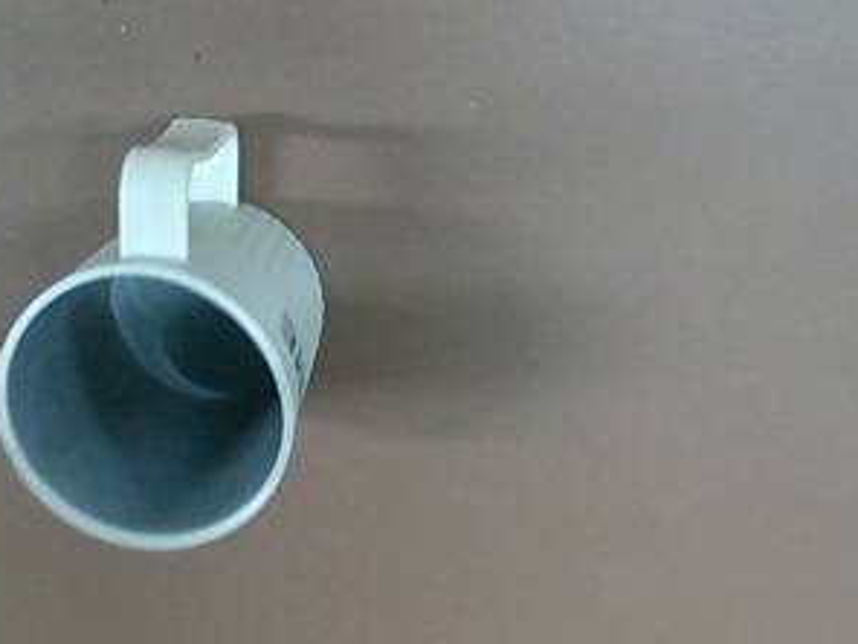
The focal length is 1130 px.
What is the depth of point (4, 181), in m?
0.381
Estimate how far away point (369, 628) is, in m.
0.442
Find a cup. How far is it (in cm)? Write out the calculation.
Location: (149, 387)
Opposite edges: (68, 520), (273, 217)
Span in pixels = √((273 - 68)² + (520 - 217)²) = 366 px
Actual span ≈ 11.6 cm
Depth = focal length · actual span / span in pixels = 1130 · 11.6 / 366 = 35.8 cm
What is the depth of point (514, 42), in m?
0.356
